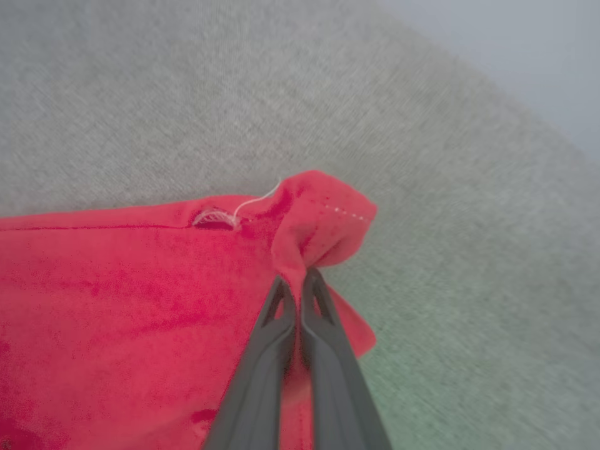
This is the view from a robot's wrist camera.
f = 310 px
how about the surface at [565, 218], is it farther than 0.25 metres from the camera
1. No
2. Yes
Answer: 1
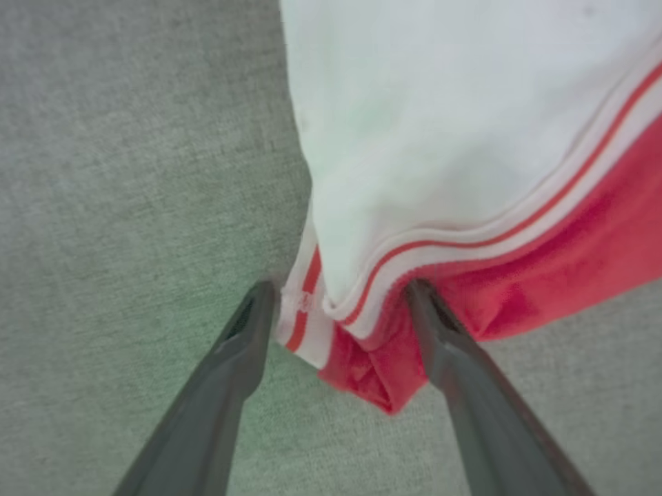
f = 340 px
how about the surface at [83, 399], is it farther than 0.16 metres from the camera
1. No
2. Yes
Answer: 1
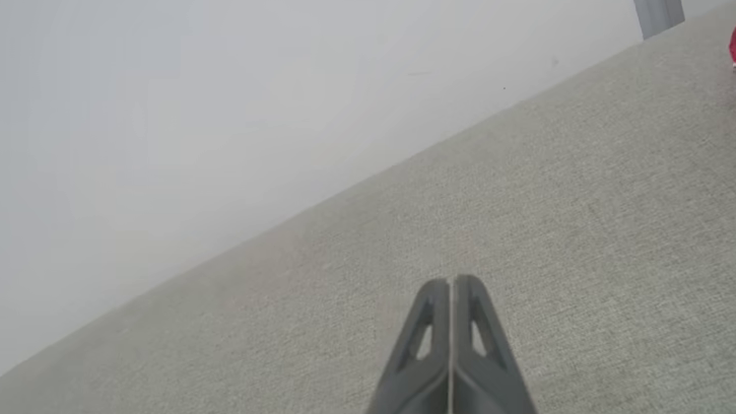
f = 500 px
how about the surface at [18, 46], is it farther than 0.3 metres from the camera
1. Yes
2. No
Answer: 1
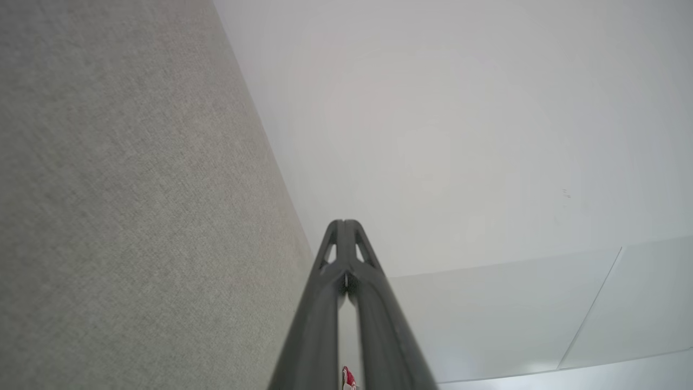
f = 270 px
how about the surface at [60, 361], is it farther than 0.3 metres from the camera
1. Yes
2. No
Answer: 2
